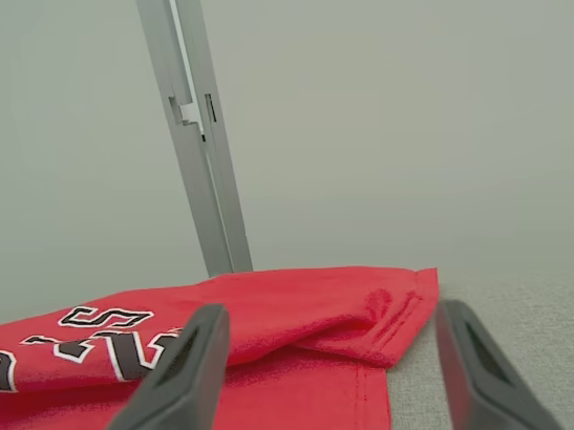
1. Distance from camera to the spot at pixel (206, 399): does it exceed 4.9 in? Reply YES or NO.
NO
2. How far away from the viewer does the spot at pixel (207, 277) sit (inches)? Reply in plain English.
31.3 in or so.
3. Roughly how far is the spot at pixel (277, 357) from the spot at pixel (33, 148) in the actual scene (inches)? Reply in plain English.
Estimated: 23.0 in.
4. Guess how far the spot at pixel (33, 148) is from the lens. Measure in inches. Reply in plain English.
The depth is 29.9 in.
